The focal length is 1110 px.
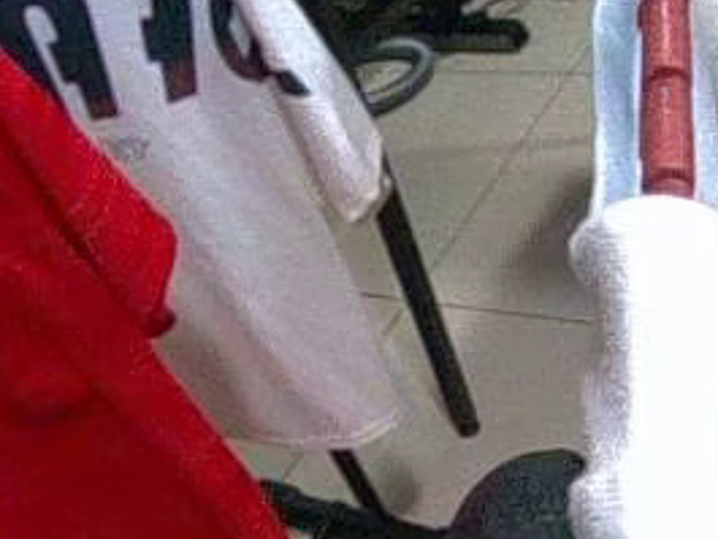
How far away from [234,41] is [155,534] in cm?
34.5

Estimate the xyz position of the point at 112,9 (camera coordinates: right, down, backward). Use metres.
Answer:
(-0.151, -0.159, -0.745)

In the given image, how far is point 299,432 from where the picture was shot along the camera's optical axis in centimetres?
96.0

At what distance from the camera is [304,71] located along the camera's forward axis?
0.769 meters

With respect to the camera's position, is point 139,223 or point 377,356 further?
point 377,356

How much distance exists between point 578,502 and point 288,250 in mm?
793

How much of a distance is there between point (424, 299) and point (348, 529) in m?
0.272

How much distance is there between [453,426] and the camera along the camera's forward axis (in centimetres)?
126.1

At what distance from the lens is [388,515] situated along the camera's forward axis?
3.792 ft

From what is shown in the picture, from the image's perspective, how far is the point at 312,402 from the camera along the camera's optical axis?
0.940 m

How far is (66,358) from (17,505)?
0.411 ft

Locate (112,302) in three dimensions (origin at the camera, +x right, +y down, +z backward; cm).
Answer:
(-14.5, 2.2, -68.8)

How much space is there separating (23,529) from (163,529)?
9.2 cm

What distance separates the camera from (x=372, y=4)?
0.991 m

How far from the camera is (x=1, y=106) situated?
2.026ft

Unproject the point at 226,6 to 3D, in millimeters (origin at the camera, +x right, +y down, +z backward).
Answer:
(-82, -166, -757)

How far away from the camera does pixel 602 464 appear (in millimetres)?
70

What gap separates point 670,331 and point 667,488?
0.014m

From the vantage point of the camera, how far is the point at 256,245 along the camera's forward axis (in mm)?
851
